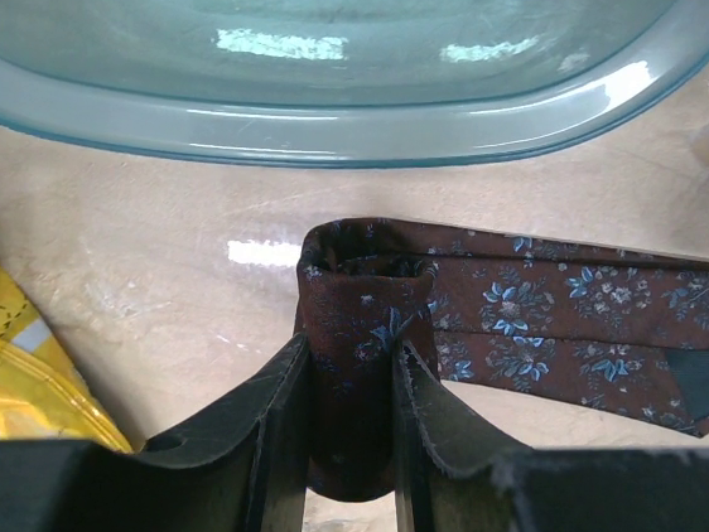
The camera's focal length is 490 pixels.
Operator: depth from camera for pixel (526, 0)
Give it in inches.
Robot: 7.1 inches
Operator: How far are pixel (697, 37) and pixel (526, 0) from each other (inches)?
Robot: 3.4 inches
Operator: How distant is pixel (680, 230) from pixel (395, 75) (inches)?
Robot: 5.3 inches
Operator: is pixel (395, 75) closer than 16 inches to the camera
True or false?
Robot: True
